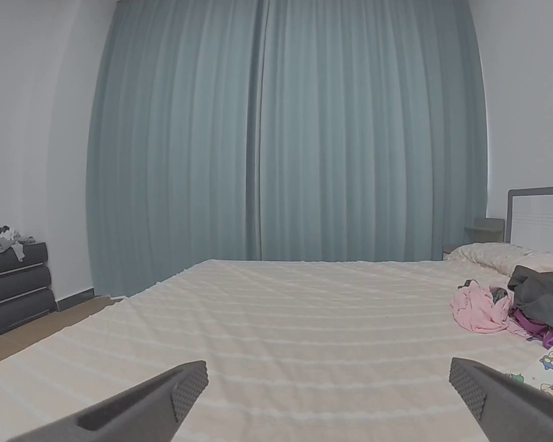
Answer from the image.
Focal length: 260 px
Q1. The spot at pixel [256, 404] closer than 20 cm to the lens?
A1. nope

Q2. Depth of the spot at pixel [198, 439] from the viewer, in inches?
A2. approx. 11.6 in

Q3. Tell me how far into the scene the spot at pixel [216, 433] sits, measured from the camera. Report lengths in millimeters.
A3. approx. 307 mm

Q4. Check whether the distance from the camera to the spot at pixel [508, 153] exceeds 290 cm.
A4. nope

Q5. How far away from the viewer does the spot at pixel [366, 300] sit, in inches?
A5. approx. 31.9 in

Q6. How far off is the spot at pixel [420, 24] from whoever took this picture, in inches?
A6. approx. 62.0 in

